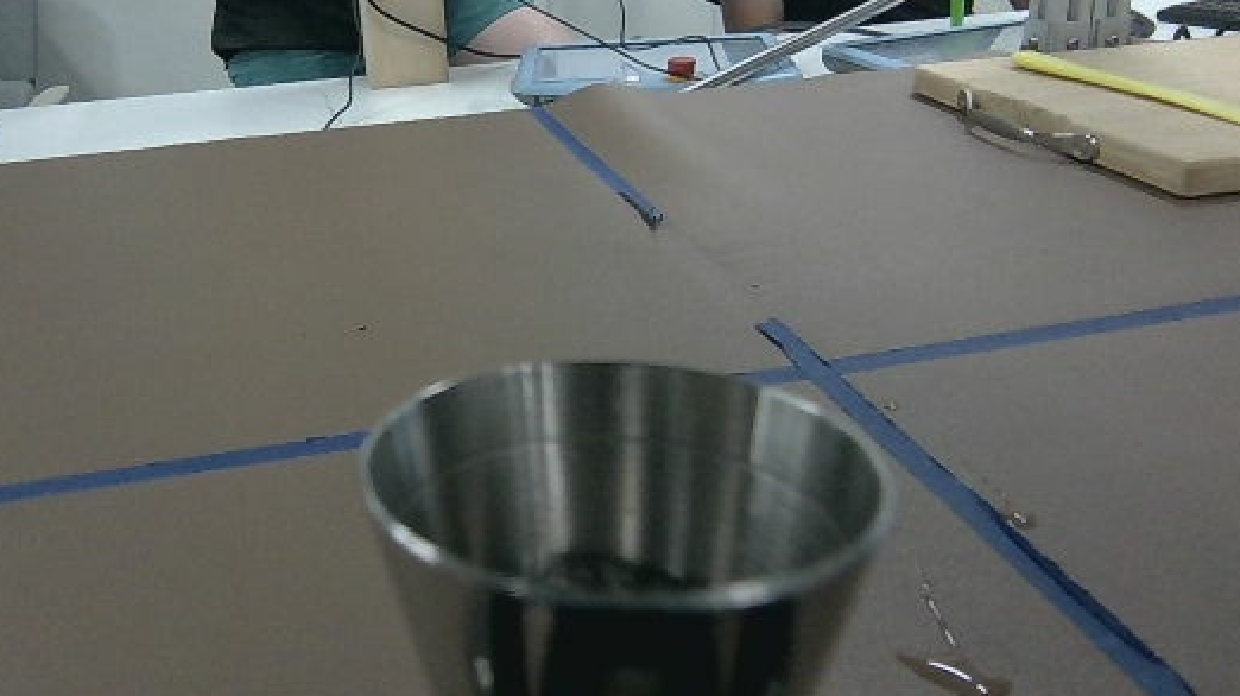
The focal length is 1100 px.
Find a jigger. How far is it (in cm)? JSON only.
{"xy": [630, 547], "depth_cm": 20.5}
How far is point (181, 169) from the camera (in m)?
0.642
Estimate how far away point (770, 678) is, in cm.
15.3
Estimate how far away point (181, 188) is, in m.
0.607
